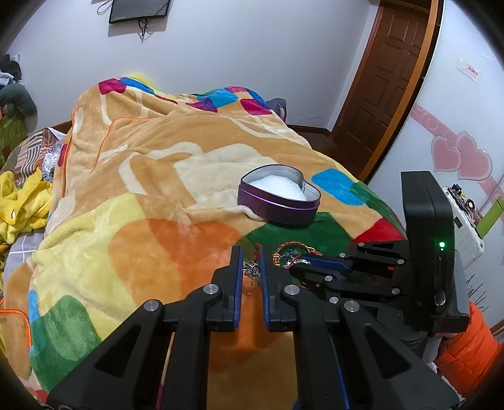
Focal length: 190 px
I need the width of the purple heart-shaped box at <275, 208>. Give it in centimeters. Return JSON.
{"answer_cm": 9.5}
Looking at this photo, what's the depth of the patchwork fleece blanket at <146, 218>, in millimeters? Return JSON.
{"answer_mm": 161}
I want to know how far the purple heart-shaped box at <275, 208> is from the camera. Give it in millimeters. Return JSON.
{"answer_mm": 215}
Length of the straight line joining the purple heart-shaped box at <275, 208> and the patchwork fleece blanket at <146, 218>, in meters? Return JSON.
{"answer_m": 0.136}
